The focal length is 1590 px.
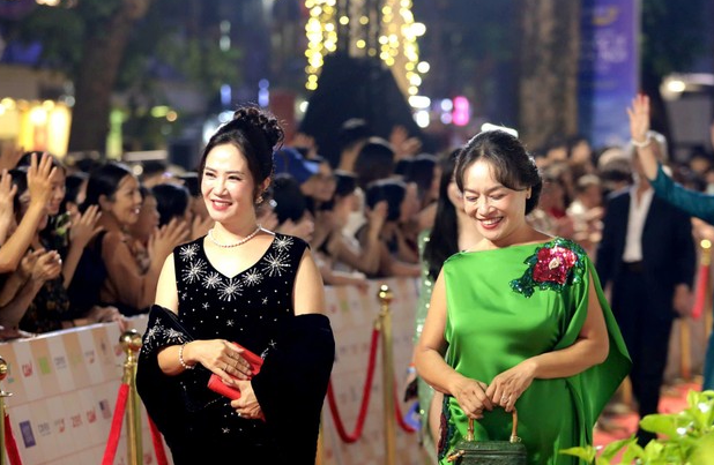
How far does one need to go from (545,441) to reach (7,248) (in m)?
2.80

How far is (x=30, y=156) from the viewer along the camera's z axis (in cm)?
832

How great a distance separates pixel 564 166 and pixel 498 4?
22.2 meters

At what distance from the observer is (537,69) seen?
78.6 feet

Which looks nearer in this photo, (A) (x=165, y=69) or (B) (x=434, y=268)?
(B) (x=434, y=268)

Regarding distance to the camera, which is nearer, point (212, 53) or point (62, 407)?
point (62, 407)

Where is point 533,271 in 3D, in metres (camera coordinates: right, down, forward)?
(0.59, 0.13, 5.31)

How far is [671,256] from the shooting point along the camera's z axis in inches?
415

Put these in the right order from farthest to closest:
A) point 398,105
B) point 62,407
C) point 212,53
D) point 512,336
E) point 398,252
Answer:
1. point 212,53
2. point 398,105
3. point 398,252
4. point 62,407
5. point 512,336

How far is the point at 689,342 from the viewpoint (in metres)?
15.0

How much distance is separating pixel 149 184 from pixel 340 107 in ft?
18.7

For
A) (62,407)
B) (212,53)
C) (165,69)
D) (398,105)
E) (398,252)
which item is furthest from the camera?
(165,69)

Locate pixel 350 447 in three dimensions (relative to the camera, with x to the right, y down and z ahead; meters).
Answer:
(-0.04, 1.26, 9.30)

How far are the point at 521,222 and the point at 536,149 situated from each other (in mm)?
17476

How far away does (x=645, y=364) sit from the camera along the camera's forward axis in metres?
10.3

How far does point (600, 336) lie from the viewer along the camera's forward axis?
5432mm

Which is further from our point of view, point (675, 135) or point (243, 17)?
point (243, 17)

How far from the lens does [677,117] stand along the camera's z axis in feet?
106

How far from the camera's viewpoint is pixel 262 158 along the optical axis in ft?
17.8

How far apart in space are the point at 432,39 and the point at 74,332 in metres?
34.9

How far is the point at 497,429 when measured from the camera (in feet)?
17.5

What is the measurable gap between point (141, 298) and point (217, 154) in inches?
121

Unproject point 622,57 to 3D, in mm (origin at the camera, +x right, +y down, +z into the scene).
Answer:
(3670, -2431, 22045)
